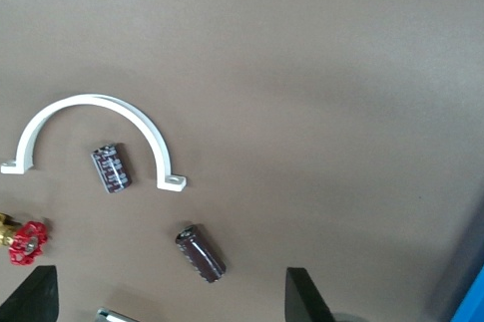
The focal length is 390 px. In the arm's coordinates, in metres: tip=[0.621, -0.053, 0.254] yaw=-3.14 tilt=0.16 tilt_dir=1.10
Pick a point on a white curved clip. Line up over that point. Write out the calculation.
White curved clip: at (167, 182)
Where the gripper would land: (204, 144)
Gap right in the picture ≈ -0.038 m
Gap up in the picture ≈ -0.036 m
Picture right, in the arm's axes = (cos(yaw), sin(yaw)) = (cos(-3.14), sin(-3.14)) = (-1.000, -0.002)
Picture up, in the arm's axes = (-sin(yaw), cos(yaw)) = (0.002, -1.000)
Move = gap right · picture right + gap up · picture up = -0.038 · (-1.000, -0.002) + (-0.036) · (0.002, -1.000) = (0.038, 0.036) m
New position = tip + move = (0.621, -0.053) + (0.038, 0.036) = (0.659, -0.017) m
Length of the move = √(0.038² + 0.036²) = 0.052 m
Lined up before the move (within 0.02 m)? 0.052 ≥ 0.02, so no
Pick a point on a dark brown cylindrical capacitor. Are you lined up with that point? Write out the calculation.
Dark brown cylindrical capacitor: at (191, 240)
Where the gripper would land: (204, 144)
Gap right in the picture ≈ -0.015 m
Gap up in the picture ≈ -0.105 m
Picture right, in the arm's axes = (cos(yaw), sin(yaw)) = (cos(-3.14), sin(-3.14)) = (-1.000, -0.002)
Picture up, in the arm's axes = (-sin(yaw), cos(yaw)) = (0.002, -1.000)
Move = gap right · picture right + gap up · picture up = -0.015 · (-1.000, -0.002) + (-0.105) · (0.002, -1.000) = (0.015, 0.105) m
New position = tip + move = (0.621, -0.053) + (0.015, 0.105) = (0.636, 0.052) m
Length of the move = √(0.015² + 0.105²) = 0.106 m
Lined up (within 0.02 m)? 0.106 ≥ 0.02, so no
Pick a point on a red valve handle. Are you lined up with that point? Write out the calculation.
Red valve handle: at (29, 238)
Where the gripper would land: (204, 144)
Gap right in the picture ≈ -0.193 m
Gap up in the picture ≈ -0.100 m
Picture right, in the arm's axes = (cos(yaw), sin(yaw)) = (cos(-3.14), sin(-3.14)) = (-1.000, -0.002)
Picture up, in the arm's axes = (-sin(yaw), cos(yaw)) = (0.002, -1.000)
Move = gap right · picture right + gap up · picture up = -0.193 · (-1.000, -0.002) + (-0.100) · (0.002, -1.000) = (0.193, 0.100) m
New position = tip + move = (0.621, -0.053) + (0.193, 0.100) = (0.814, 0.047) m
Length of the move = √(0.193² + 0.100²) = 0.217 m
Lined up (within 0.02 m)? 0.217 ≥ 0.02, so no
